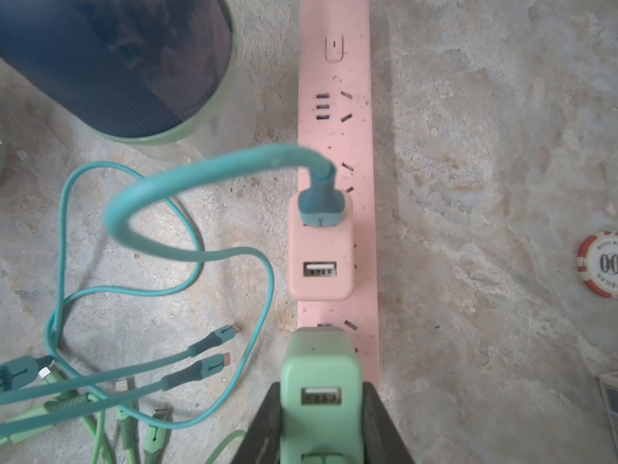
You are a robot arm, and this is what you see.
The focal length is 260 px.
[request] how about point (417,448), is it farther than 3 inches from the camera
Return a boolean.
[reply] True
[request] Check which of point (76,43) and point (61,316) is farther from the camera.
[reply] Point (61,316)
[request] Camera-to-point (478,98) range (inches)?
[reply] About 7.4 inches
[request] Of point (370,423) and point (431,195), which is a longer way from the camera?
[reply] Point (431,195)
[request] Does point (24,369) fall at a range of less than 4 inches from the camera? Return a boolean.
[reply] False
